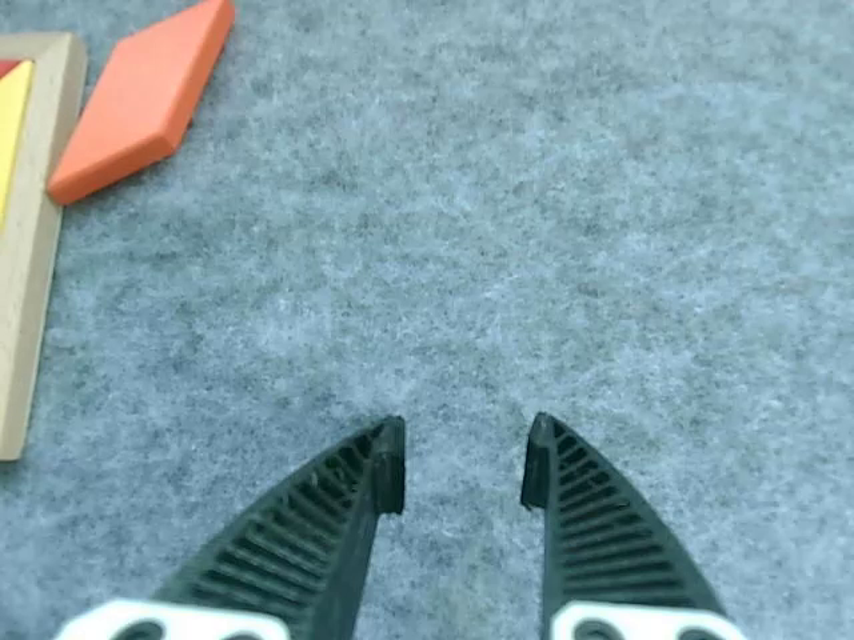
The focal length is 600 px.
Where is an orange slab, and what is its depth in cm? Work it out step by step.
Location: (147, 94)
Endpoints: (99, 79), (188, 123)
Size in pixels = √((188 − 99)² + (123 − 79)²) = 99 px
Real size ≈ 2.7 cm
Depth = focal length × real size / size in pixels = 600 × 2.7 / 99 = 16.4 cm
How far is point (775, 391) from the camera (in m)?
0.145
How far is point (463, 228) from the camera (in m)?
0.160
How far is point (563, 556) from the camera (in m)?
0.087
